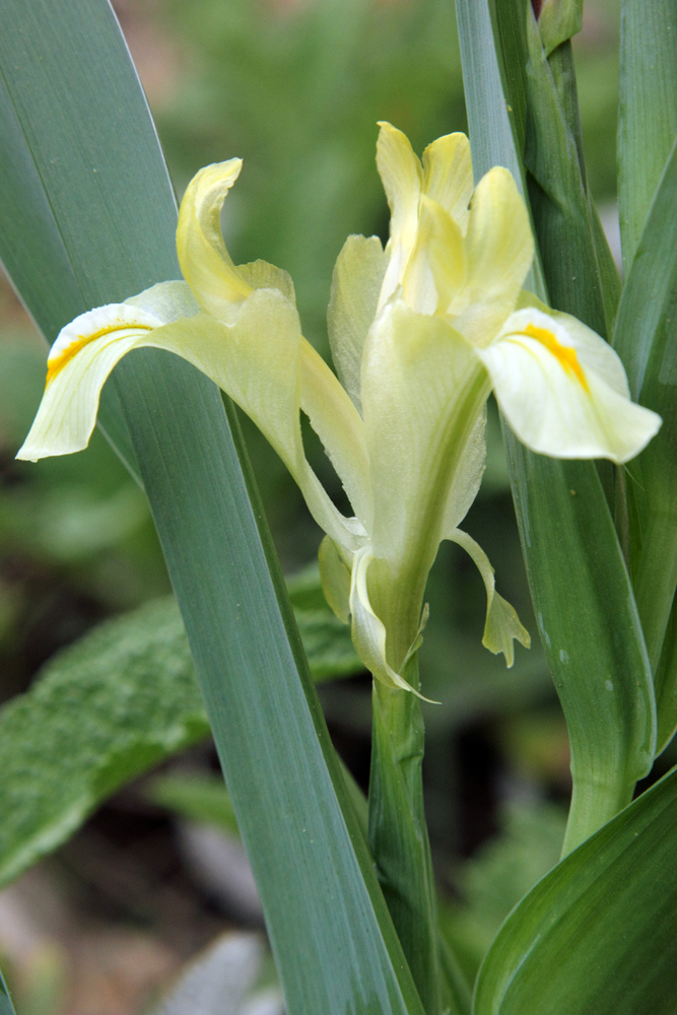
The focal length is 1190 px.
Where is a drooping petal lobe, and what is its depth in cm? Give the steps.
Location: (564, 389)
Edges: (501, 332), (637, 452)
Apparent span = √((637 − 501)² + (452 − 332)²) = 181 px
Actual span ≈ 1.8 cm
Distance from the camera = focal length × actual span ÷ apparent span = 1190 × 1.8 ÷ 181 = 11.8 cm
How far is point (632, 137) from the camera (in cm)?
14.5
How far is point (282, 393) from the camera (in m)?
0.14
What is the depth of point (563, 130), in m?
0.14
